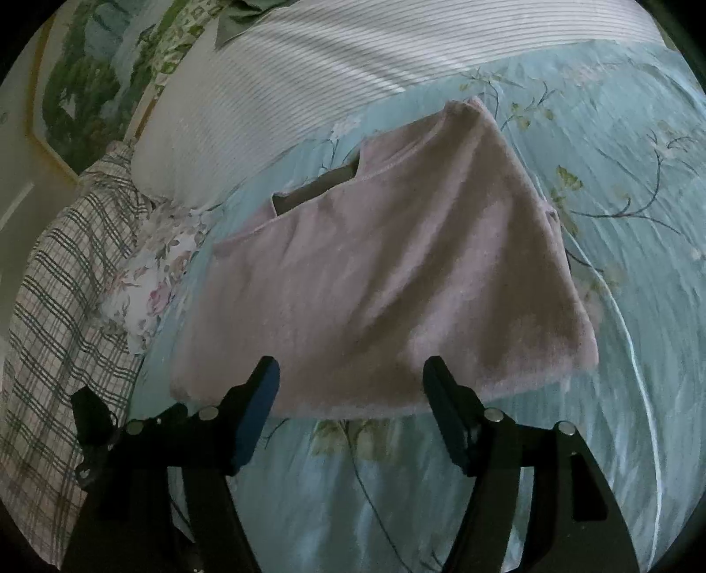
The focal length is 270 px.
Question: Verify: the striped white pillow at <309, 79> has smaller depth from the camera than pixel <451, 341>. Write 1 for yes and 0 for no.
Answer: 0

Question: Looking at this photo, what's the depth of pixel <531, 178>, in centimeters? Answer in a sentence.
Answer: The camera sees pixel <531, 178> at a depth of 16.4 cm.

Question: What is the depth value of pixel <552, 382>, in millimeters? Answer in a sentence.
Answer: Pixel <552, 382> appears at a camera distance of 91 mm.

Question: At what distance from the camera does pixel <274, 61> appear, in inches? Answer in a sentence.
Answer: Pixel <274, 61> has a depth from the camera of 13.8 in.

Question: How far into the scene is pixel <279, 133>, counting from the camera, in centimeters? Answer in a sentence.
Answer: Pixel <279, 133> is at a depth of 47.7 cm.

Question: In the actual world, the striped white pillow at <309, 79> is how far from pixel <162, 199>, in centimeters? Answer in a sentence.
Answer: A string stretched from the striped white pillow at <309, 79> to pixel <162, 199> would measure 59.6 cm.

